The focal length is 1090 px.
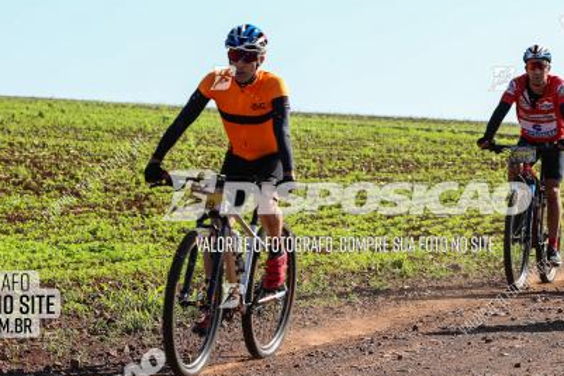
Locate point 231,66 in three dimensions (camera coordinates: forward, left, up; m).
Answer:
(8.37, 0.38, 0.92)

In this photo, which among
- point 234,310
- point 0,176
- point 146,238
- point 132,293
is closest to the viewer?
point 234,310

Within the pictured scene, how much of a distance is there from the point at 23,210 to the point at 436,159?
2447 cm

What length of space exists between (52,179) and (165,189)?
3.89 meters

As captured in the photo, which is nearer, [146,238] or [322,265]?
[322,265]

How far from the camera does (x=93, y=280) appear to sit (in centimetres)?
1261

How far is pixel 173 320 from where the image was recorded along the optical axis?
7625 millimetres

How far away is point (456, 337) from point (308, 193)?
17.3m

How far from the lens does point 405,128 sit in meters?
70.8

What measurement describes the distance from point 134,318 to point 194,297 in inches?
82.1

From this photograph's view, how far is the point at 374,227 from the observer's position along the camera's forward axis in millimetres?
19153

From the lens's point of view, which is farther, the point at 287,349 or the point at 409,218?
the point at 409,218

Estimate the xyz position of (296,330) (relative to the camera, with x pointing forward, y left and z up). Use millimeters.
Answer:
(9989, -130, -1307)

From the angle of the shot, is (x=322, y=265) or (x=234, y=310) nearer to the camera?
(x=234, y=310)

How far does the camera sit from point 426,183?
1277 inches

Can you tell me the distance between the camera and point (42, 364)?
8.54 metres

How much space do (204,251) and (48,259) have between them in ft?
25.2

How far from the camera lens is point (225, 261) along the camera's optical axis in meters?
8.31

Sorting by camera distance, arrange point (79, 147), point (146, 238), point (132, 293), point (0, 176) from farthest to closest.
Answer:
point (79, 147) → point (0, 176) → point (146, 238) → point (132, 293)

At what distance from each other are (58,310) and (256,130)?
3274mm

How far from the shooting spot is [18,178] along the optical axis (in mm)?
29098

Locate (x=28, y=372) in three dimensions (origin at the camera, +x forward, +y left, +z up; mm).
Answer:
(8240, 1883, -1377)

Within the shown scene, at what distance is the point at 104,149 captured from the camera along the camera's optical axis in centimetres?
4152
